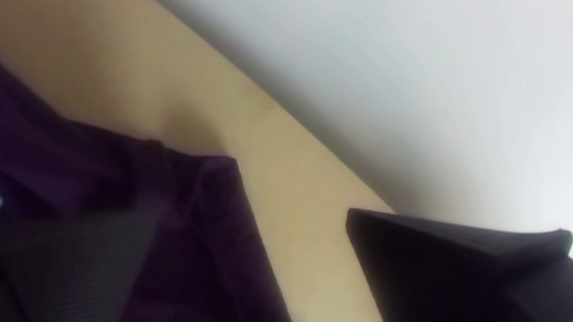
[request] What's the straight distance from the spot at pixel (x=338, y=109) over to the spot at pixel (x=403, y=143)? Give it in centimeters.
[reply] 11.7cm
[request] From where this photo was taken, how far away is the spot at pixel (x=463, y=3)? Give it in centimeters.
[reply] 27.2cm
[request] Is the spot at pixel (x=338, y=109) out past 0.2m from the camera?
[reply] yes
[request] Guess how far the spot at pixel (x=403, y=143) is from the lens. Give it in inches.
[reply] 17.8in
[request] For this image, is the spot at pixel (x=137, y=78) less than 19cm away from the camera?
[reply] no
